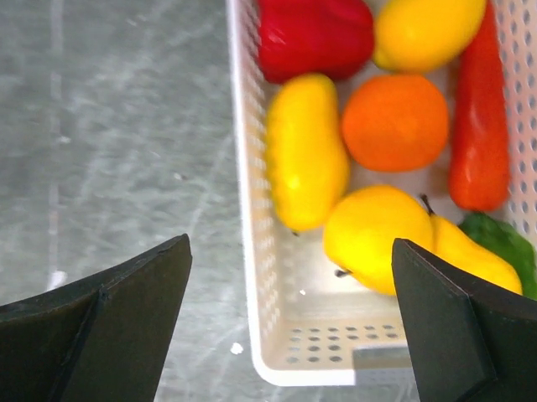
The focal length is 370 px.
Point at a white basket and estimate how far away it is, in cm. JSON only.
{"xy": [326, 335], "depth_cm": 28.2}
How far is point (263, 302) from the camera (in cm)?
25.2
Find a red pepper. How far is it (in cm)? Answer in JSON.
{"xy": [317, 39], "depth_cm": 25.2}
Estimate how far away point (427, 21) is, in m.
0.25
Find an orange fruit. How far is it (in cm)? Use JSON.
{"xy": [396, 113], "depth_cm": 24.5}
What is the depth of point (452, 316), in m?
0.09
